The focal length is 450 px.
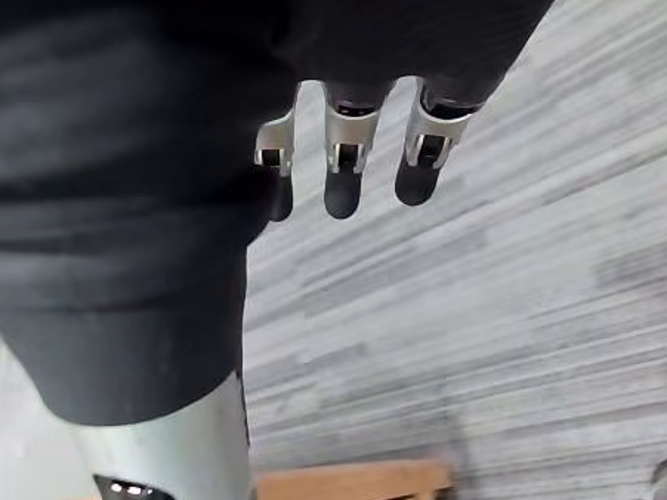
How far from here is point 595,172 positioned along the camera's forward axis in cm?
61.3

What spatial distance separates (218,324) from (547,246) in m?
0.630

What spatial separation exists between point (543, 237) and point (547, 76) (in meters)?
0.243

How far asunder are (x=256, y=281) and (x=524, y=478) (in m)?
0.586

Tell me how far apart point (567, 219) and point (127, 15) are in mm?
658

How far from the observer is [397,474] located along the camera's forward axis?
1.584 ft

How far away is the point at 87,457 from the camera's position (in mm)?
64

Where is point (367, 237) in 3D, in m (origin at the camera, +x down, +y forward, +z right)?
(-0.022, 0.792, 0.059)

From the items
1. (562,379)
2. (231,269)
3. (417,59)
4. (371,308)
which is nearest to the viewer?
(231,269)

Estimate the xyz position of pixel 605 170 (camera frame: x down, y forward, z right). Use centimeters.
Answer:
(-9.9, 60.7, 34.3)

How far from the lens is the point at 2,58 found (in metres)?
0.038

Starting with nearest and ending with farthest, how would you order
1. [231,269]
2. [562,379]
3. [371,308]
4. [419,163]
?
[231,269] → [419,163] → [562,379] → [371,308]

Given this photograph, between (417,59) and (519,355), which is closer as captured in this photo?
(417,59)

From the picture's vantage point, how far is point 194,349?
0.193ft

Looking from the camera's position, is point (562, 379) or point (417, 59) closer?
point (417, 59)

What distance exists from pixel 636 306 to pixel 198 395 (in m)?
0.606

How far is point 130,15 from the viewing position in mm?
39

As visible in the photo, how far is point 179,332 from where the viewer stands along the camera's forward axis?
57mm

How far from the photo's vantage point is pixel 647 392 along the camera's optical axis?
51.3 centimetres

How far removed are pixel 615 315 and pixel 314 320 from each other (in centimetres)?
45.0

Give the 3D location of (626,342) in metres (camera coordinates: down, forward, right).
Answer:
(0.108, 0.538, 0.336)

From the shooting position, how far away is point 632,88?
2.036 ft

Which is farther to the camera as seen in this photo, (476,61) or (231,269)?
(476,61)
